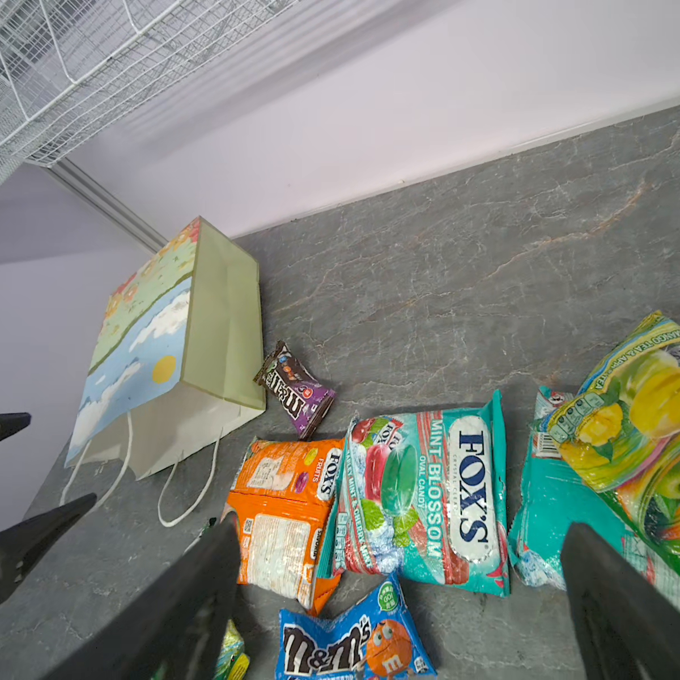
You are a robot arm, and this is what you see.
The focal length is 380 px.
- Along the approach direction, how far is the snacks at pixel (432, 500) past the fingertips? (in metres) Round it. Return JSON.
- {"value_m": 0.14}
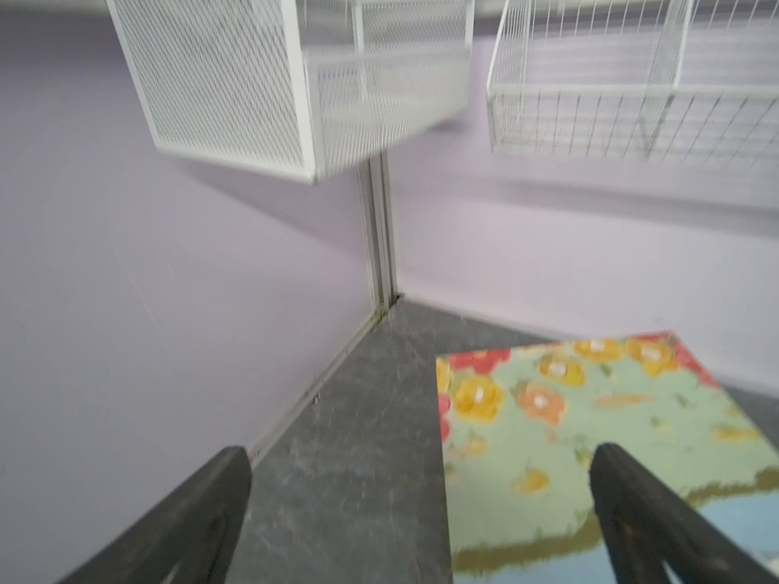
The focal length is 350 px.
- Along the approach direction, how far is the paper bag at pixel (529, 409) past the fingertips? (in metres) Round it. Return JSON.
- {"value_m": 0.12}
